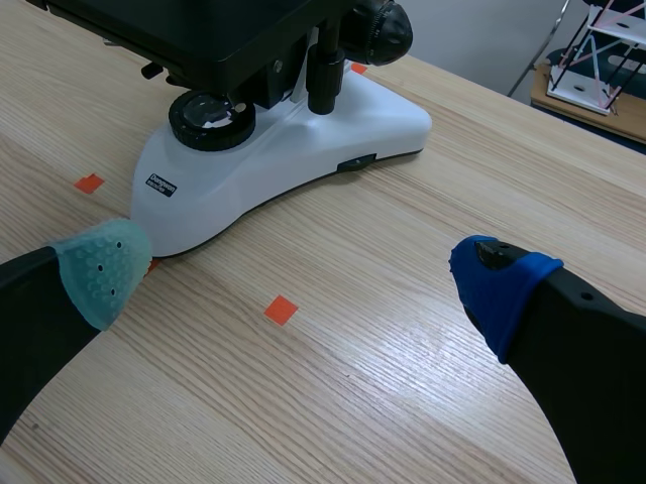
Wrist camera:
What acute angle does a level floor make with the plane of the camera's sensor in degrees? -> Roughly 33°.
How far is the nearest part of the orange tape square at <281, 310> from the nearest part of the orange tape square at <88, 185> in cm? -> Roughly 19.5 centimetres.
